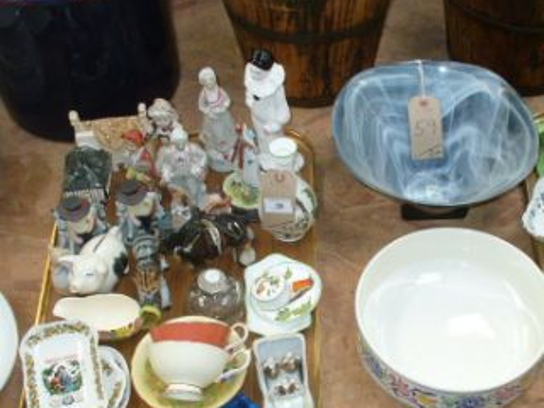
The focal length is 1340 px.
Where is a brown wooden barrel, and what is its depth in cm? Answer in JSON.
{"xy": [311, 34], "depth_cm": 192.7}
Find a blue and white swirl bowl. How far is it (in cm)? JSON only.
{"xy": [466, 133], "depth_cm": 197.0}
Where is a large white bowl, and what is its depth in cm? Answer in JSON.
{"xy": [453, 320], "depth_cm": 183.1}
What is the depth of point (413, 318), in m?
1.827
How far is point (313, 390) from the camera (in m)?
1.759
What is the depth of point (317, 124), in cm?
204.4
